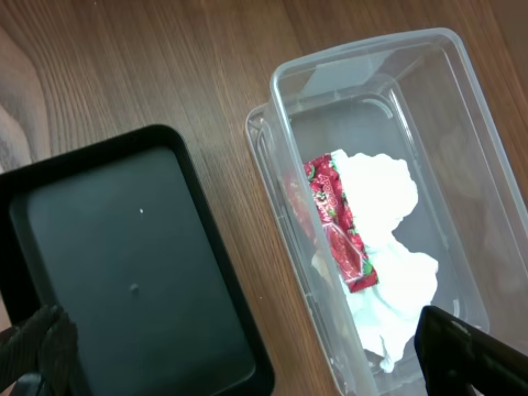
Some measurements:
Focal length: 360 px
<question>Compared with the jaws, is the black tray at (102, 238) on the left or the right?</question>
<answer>left</answer>
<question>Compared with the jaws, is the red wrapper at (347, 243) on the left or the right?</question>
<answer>right</answer>
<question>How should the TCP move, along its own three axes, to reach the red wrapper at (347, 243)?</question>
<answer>right 3.9 in, then down 4.7 in, then forward 8.7 in</answer>
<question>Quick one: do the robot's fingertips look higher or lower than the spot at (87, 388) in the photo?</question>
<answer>higher</answer>
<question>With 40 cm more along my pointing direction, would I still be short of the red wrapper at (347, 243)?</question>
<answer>no</answer>
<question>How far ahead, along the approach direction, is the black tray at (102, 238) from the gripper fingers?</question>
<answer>8.8 in</answer>
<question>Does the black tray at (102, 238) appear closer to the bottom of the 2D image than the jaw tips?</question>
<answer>no</answer>
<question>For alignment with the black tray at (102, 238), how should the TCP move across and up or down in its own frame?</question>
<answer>left 5.5 in, then down 4.5 in</answer>
